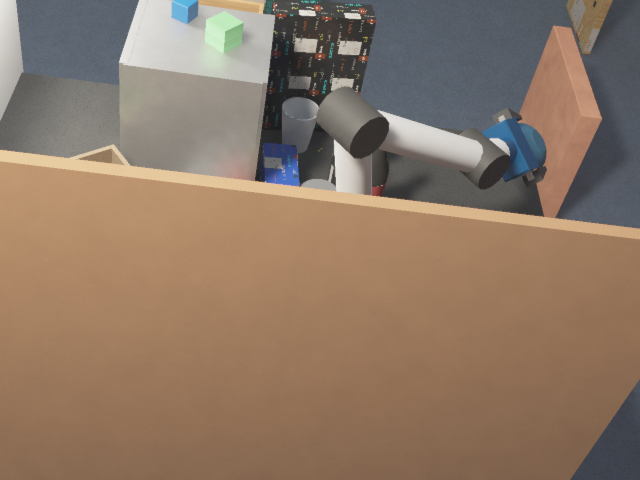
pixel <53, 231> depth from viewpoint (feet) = 4
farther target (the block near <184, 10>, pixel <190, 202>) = block near <184, 10>
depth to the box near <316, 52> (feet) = 6
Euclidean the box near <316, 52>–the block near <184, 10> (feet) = 1
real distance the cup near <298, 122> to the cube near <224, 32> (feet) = 1
